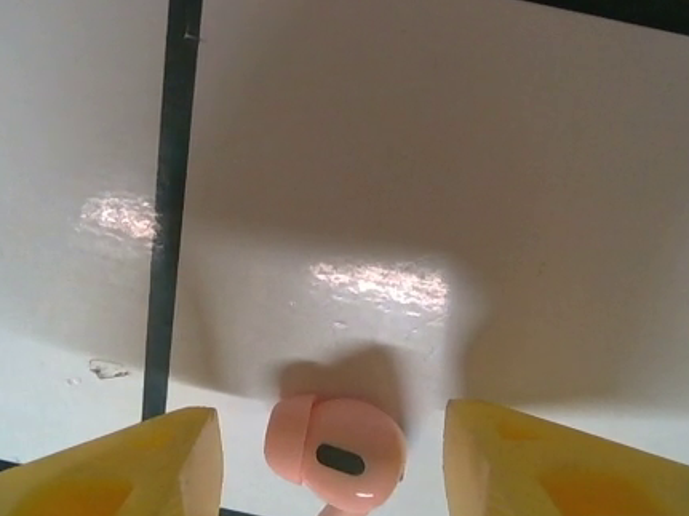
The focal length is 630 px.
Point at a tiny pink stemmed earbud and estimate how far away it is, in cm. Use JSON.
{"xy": [336, 452], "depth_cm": 9.2}
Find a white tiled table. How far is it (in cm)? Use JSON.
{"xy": [477, 134], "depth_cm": 7.7}
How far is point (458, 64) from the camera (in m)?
0.073
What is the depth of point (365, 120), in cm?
7.7
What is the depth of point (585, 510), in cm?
7.1
